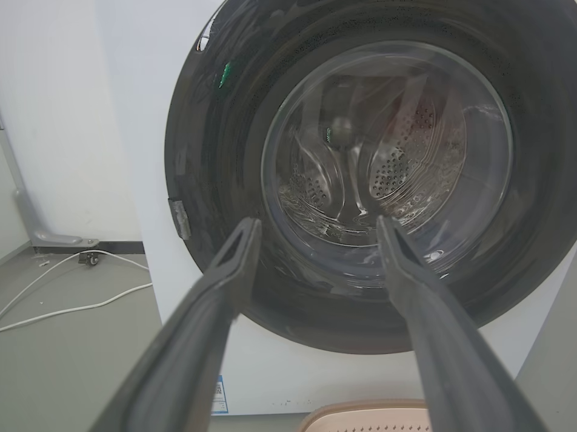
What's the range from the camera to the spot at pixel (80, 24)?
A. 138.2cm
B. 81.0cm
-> B. 81.0cm
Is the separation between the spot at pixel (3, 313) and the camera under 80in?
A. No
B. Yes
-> B. Yes
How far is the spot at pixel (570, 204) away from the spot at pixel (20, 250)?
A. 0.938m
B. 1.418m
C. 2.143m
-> B. 1.418m
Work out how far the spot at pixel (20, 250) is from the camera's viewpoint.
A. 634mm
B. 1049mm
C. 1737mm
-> B. 1049mm
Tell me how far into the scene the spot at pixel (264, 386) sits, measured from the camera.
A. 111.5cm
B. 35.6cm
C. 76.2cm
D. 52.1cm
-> D. 52.1cm
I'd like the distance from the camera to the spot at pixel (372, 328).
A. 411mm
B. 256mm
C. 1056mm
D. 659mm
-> A. 411mm
